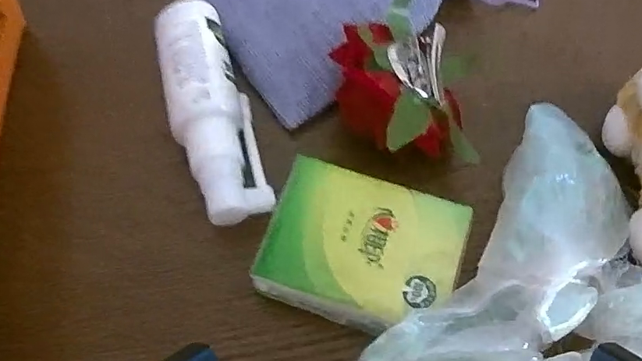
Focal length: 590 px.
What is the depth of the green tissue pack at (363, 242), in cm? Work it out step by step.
True size ~ 5.2 cm
Edge pixels: (338, 322), (383, 181)
Size in pixels = sqrt((383 - 338)**2 + (322 - 181)**2) = 148 px
Depth = focal length * true size / size in pixels = 590 * 5.2 / 148 = 20.7 cm
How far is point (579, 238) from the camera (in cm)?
18.6
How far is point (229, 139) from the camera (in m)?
0.204
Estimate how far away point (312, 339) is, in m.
0.200
